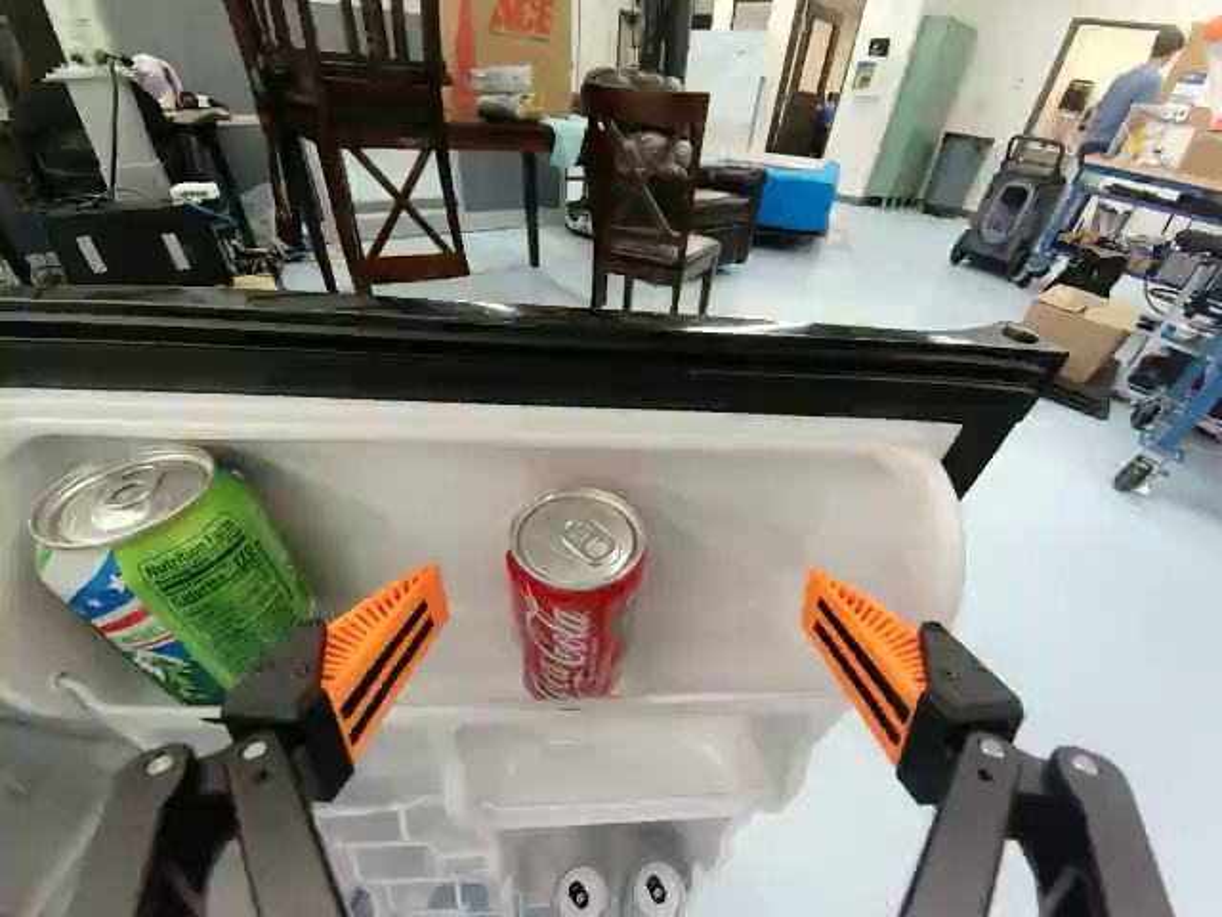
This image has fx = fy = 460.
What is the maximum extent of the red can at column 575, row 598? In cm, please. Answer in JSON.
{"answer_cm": 9.6}
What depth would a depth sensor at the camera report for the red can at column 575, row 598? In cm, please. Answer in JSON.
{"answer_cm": 16.7}
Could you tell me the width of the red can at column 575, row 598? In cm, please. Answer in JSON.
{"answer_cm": 4.7}
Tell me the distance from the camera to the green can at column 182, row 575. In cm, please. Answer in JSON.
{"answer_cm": 15.3}
